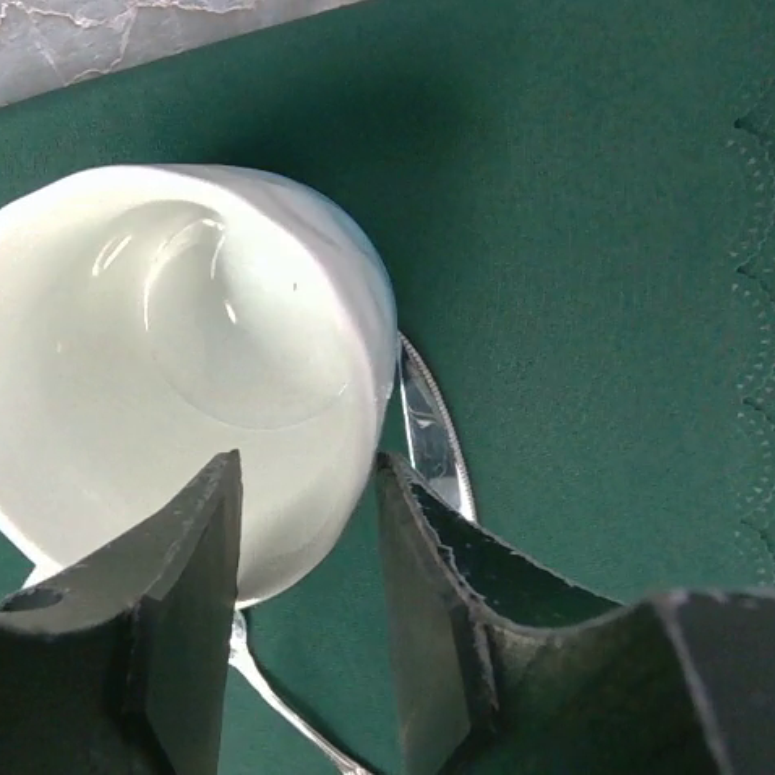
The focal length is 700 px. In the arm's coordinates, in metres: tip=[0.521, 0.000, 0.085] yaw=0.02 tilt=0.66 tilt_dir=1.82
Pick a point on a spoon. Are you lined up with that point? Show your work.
Spoon: at (432, 441)
Going straight down, the gripper lands at: (325, 433)
Offset right in the image ≈ 0.027 m
Offset up in the image ≈ -0.016 m
Image right, in the arm's axes = (cos(yaw), sin(yaw)) = (cos(0.02), sin(0.02)) = (1.000, 0.020)
Image up, in the arm's axes = (-sin(yaw), cos(yaw)) = (-0.020, 1.000)
Move = offset right × image right + offset up × image up = 0.027 × (1.000, 0.020) + (-0.016) × (-0.020, 1.000) = (0.027, -0.015) m
Target = tip + move = (0.521, 0.000) + (0.027, -0.015) = (0.548, -0.015) m
Distance to move = √(0.027² + (-0.015)²) = 0.031 m
Lined up (within 0.02 m)? 0.031 ≥ 0.02, so no
